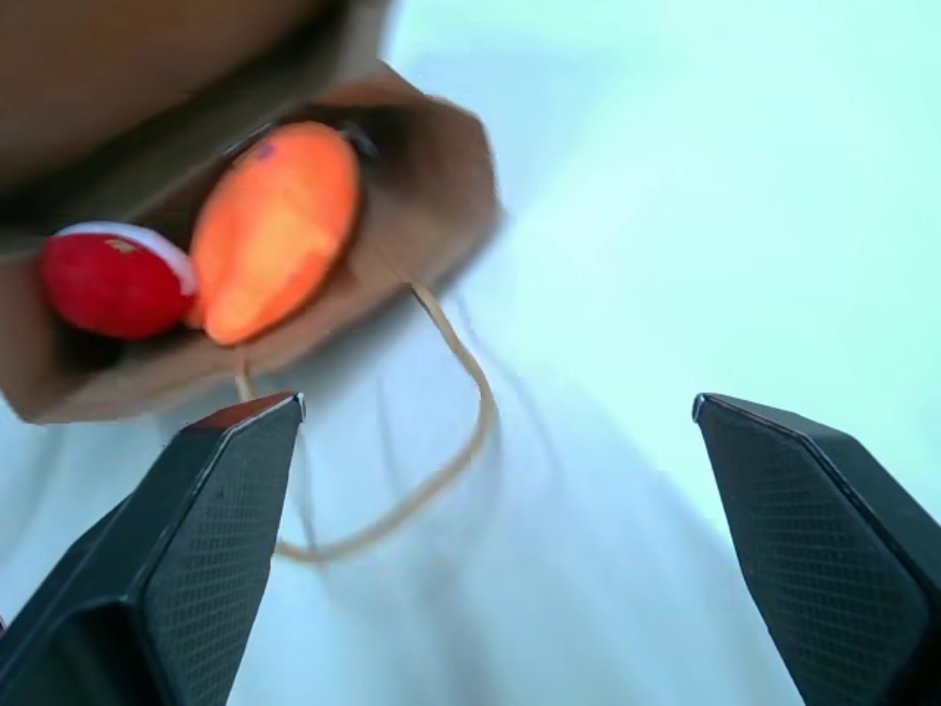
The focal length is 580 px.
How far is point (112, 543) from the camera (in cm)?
6.0
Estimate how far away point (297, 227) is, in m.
0.219
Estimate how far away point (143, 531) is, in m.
0.060
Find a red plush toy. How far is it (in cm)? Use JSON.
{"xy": [119, 280], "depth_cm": 21.1}
